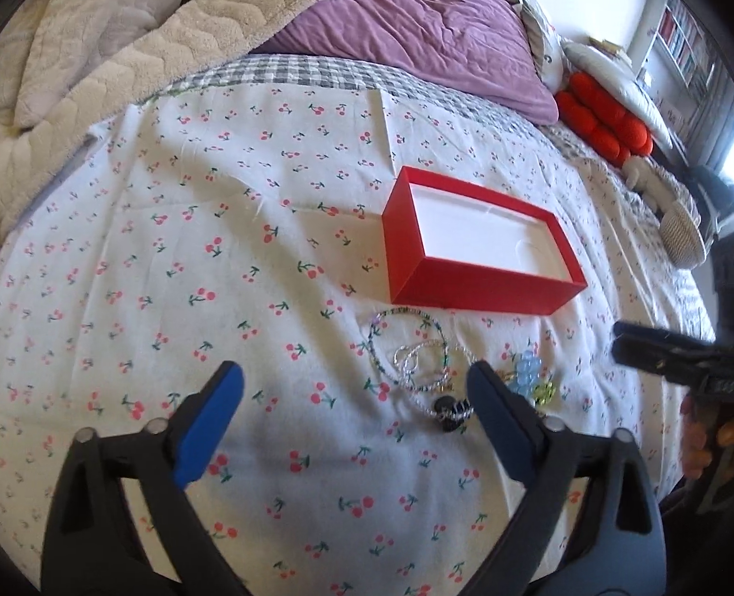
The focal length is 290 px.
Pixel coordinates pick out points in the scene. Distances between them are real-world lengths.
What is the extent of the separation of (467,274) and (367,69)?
40.3cm

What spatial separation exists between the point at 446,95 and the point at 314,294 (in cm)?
44.6

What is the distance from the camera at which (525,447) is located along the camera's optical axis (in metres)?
0.062

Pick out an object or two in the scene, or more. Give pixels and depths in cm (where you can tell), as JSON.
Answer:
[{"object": "dark bead pendant", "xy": [448, 408], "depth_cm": 17.6}, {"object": "red box", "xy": [484, 285], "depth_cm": 19.0}, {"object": "woven basket", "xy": [682, 234]}]

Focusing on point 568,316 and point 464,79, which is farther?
point 464,79

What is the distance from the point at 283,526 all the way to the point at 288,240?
17.9 centimetres

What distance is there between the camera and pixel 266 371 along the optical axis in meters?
0.158

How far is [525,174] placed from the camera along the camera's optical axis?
0.366 m

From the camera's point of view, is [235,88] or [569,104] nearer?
[235,88]

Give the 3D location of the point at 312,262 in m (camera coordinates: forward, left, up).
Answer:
(0.189, 0.036, 0.023)

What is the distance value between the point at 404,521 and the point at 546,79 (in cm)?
96.2

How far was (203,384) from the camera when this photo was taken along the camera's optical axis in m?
0.145

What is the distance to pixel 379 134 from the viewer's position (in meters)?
0.294

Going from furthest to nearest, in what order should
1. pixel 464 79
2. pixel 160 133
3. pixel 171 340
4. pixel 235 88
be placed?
pixel 464 79, pixel 235 88, pixel 160 133, pixel 171 340

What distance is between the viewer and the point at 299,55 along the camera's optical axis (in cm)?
38.5

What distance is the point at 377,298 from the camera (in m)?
0.207

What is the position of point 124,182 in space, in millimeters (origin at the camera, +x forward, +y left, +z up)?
(204, 250, 118)

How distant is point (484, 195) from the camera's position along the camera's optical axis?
0.766 feet
